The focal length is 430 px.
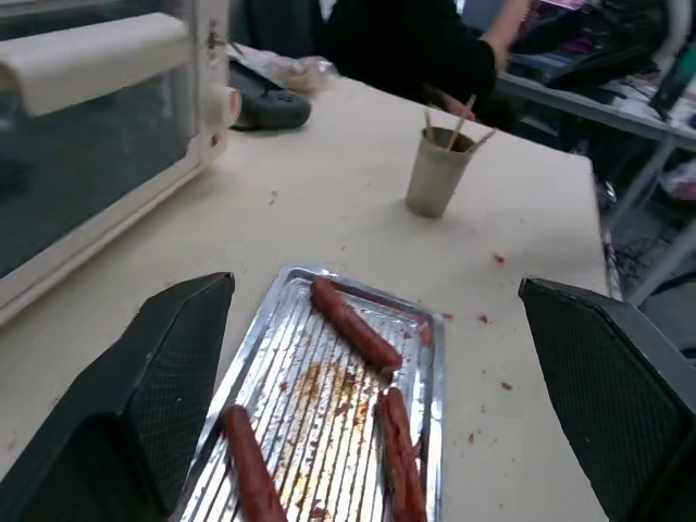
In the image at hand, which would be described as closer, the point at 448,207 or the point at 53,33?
the point at 53,33

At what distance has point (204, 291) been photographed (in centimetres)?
8.4

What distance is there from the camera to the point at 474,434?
0.889ft

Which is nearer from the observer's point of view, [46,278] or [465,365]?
[46,278]

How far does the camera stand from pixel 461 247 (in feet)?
1.436

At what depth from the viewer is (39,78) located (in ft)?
0.596

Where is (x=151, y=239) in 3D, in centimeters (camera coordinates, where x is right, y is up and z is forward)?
(-16.6, 2.0, 36.3)

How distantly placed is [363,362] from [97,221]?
204mm

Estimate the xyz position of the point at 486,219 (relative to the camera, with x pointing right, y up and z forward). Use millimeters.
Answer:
(163, 52, 491)

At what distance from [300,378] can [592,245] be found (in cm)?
39.4

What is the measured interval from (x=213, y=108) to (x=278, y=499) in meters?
0.312

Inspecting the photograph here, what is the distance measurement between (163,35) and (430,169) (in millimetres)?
273

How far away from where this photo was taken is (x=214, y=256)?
363 mm

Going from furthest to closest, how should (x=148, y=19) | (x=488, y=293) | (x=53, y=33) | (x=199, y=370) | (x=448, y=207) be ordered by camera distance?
1. (x=448, y=207)
2. (x=488, y=293)
3. (x=148, y=19)
4. (x=53, y=33)
5. (x=199, y=370)

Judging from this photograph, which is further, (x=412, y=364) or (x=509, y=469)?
(x=412, y=364)

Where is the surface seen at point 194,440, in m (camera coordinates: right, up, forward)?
(-0.027, -0.032, 0.076)

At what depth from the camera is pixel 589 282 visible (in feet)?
1.413

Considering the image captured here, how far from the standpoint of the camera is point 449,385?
0.977 ft

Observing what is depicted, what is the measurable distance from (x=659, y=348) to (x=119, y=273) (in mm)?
344

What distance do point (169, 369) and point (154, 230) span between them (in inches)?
13.40

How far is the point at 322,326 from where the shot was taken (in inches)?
12.34

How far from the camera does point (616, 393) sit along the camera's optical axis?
6.8 cm

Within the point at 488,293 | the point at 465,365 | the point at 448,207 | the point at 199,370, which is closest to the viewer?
the point at 199,370
